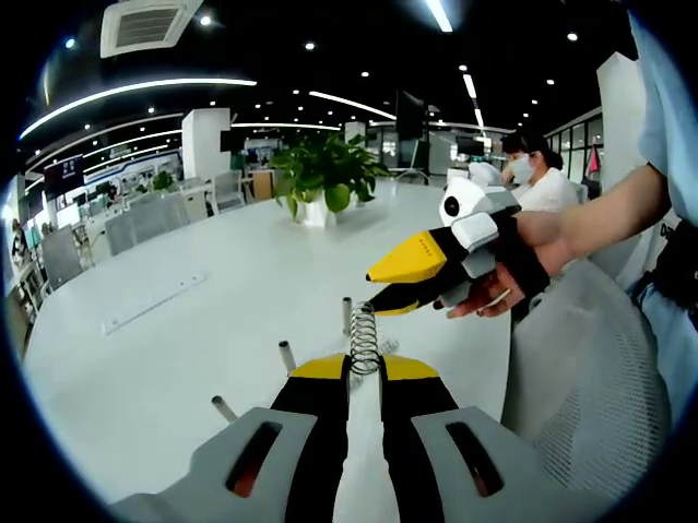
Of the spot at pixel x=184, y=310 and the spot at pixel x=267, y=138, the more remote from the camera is the spot at pixel x=267, y=138.
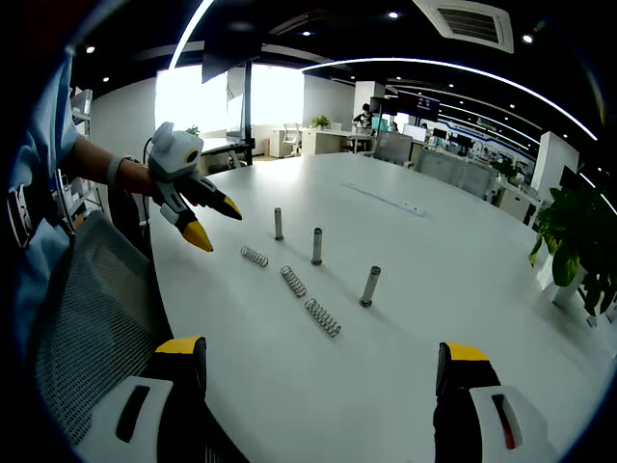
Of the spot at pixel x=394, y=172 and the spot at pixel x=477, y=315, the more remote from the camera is the spot at pixel x=394, y=172.
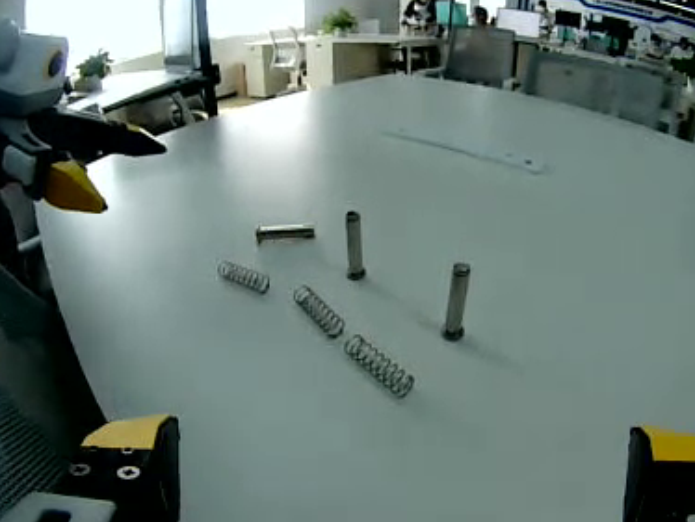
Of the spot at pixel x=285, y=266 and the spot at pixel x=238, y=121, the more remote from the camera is the spot at pixel x=238, y=121.
